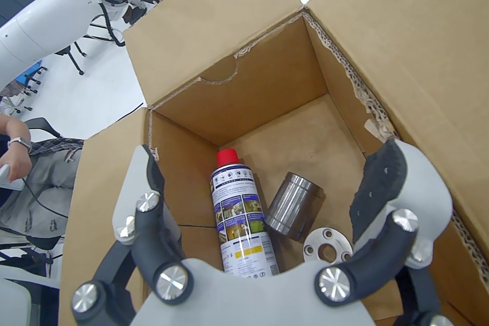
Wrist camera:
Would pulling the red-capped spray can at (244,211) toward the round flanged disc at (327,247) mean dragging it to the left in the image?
No

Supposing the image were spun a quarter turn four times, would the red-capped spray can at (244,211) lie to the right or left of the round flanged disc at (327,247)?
Left

